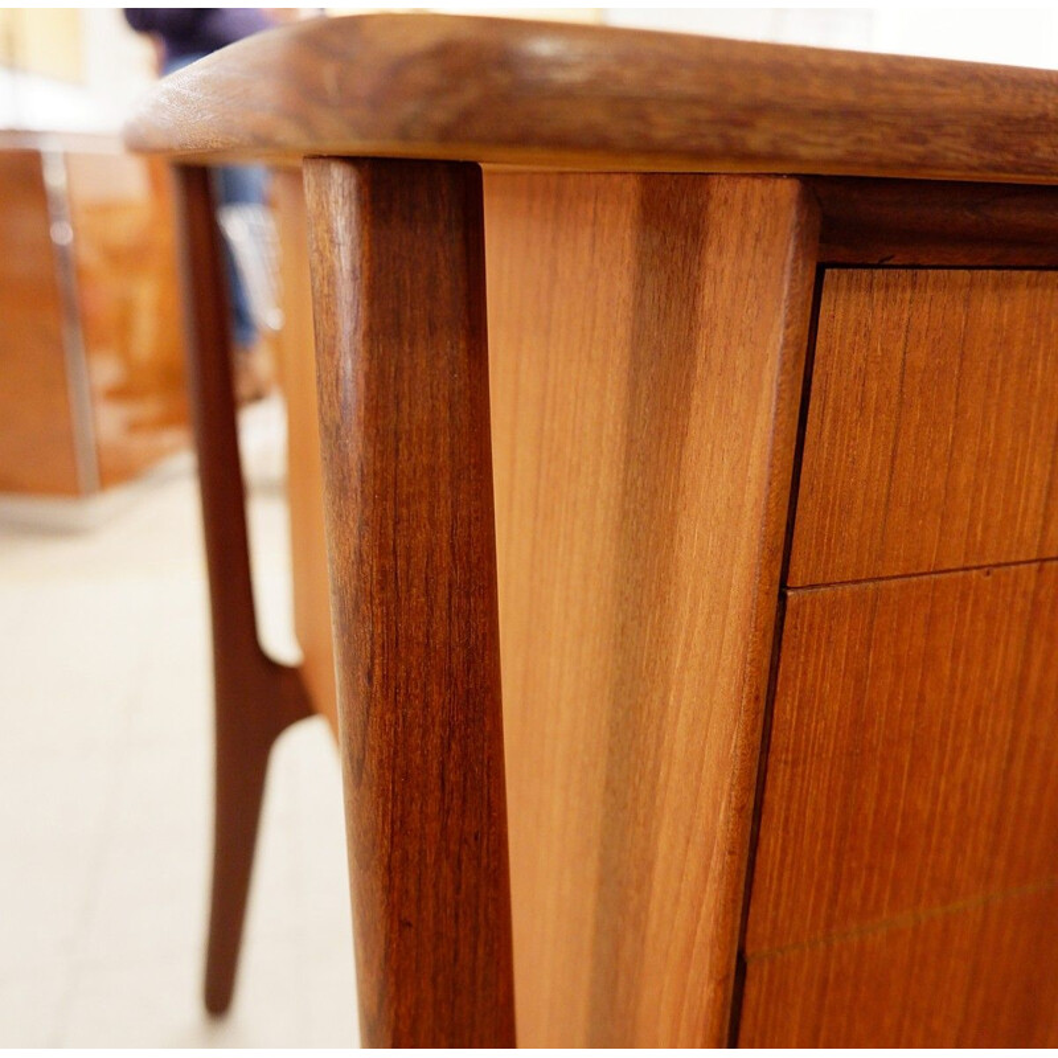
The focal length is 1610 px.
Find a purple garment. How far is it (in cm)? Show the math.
Position in the image: (197, 27)
Opposite edges: (128, 24), (271, 27)
Apparent size = sqrt((271 - 128)^2 + (27 - 24)^2) = 143 px
True size: about 38.0 cm
Distance from the camera = focal length * true size / apparent size = 1610 * 38.0 / 143 = 427.8 cm
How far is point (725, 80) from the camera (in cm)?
144.0
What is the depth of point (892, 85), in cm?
146.4
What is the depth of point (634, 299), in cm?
166.5
